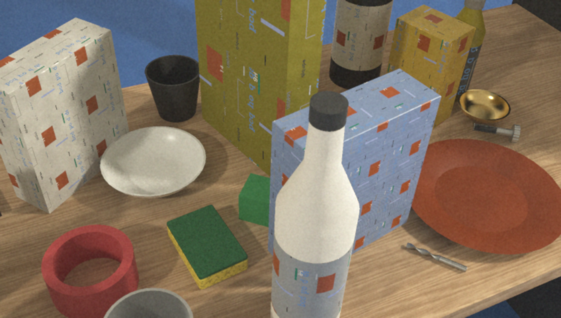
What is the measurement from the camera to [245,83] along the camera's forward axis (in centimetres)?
75.9

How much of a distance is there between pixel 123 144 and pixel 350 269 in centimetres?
36.5

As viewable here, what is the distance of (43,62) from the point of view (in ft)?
2.181

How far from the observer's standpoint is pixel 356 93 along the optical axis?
619 millimetres

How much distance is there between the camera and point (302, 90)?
712 mm

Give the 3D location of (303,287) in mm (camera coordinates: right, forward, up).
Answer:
(22, 543, -121)

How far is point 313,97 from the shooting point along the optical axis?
17.66 inches

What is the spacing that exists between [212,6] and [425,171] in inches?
14.61

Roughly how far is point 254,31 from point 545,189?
0.455m

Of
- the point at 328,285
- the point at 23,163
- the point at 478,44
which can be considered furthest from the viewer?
the point at 478,44

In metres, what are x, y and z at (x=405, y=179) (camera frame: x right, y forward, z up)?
(0.148, 0.685, -0.025)

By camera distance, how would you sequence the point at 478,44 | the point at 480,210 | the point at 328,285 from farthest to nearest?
the point at 478,44 → the point at 480,210 → the point at 328,285

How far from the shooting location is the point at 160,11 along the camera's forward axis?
2.626 m

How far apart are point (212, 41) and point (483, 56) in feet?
1.825

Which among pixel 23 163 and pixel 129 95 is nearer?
pixel 23 163

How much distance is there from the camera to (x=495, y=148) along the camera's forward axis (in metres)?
0.854

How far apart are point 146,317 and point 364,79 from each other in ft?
1.829

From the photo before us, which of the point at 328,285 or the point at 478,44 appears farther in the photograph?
the point at 478,44

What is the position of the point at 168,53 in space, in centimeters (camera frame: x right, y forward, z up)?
(-46.1, 236.9, 43.4)

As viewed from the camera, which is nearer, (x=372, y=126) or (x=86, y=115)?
(x=372, y=126)

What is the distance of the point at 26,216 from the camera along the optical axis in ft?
2.435

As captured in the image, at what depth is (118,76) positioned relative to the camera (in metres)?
0.770

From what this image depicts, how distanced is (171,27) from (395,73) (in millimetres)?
2028
